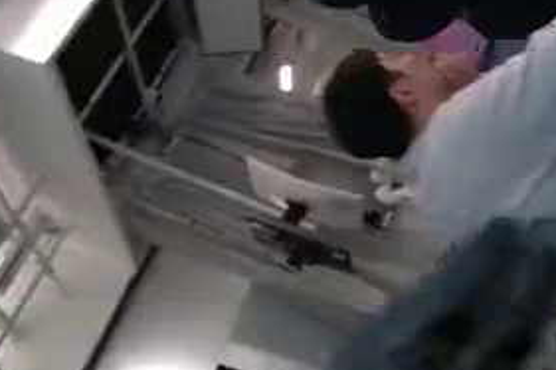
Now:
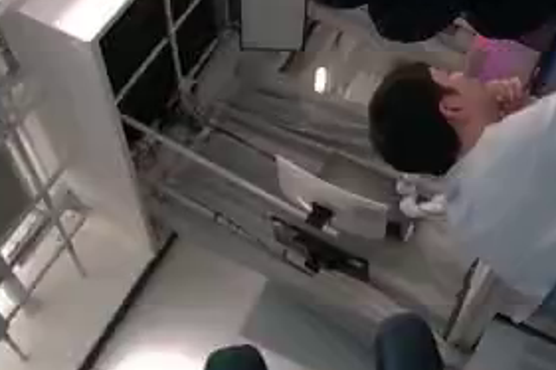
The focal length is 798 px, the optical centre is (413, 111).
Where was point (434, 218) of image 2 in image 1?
[408, 202]
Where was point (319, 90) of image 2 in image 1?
[286, 88]
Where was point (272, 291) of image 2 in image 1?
[257, 293]
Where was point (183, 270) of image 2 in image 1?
[166, 281]
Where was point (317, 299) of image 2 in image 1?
[303, 296]
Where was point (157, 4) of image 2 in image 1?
[110, 19]
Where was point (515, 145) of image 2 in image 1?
[465, 121]
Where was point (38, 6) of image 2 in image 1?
out of view
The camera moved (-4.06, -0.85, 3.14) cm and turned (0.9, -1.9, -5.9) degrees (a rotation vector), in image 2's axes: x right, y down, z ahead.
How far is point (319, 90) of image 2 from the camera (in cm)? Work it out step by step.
In image 1: (286, 88)
Lens distortion: small
With the camera's turn undone = (286, 88) rotated by (-0.9, 1.9, 5.9) degrees = (315, 89)
Parallax in x = 315 - 319 = -4 px, too small to triangulate
Depth ≈ 548.7 cm
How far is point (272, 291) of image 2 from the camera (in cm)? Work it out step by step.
In image 1: (257, 293)
Lens distortion: small
With the camera's turn undone = (257, 293) rotated by (-0.9, 1.9, 5.9) degrees = (265, 289)
Parallax in x = 265 - 272 = -7 px, too small to triangulate
Depth ≈ 458.2 cm
